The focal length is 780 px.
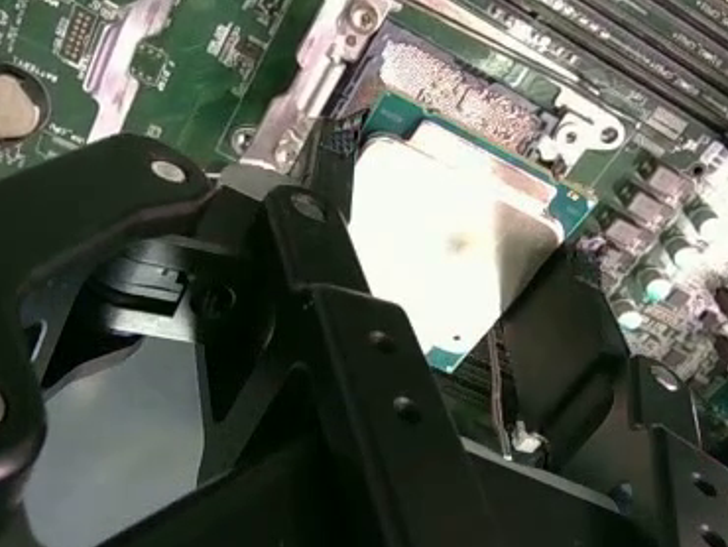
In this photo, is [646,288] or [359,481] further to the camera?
[646,288]

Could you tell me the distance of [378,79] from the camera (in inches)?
8.71

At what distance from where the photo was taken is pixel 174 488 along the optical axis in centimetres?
21.0

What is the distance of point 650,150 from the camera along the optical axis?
235 mm

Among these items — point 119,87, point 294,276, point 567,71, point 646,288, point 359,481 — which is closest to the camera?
point 359,481

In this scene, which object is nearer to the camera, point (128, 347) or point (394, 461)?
point (394, 461)

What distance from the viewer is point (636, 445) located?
10.5 cm

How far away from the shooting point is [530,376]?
14.5cm

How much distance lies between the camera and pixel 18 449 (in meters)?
0.063

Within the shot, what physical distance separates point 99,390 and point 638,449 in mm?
163

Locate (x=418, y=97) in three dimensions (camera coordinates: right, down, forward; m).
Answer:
(0.016, -0.051, 0.224)

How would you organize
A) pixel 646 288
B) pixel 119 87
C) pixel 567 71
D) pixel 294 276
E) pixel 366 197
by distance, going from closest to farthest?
pixel 294 276, pixel 366 197, pixel 119 87, pixel 567 71, pixel 646 288

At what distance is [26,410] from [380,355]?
3.7cm

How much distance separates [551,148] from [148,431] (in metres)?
0.143

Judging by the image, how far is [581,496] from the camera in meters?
0.094

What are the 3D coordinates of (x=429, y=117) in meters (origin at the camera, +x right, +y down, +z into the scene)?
(0.012, -0.029, 0.142)

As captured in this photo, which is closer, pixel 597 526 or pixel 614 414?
pixel 597 526

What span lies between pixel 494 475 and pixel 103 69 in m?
0.129

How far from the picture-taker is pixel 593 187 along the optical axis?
0.243 meters

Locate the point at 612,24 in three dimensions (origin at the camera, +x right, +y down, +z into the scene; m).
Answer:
(0.069, -0.069, 0.212)

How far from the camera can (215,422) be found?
110mm

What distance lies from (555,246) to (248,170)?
61 mm

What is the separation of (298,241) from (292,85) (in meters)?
0.119
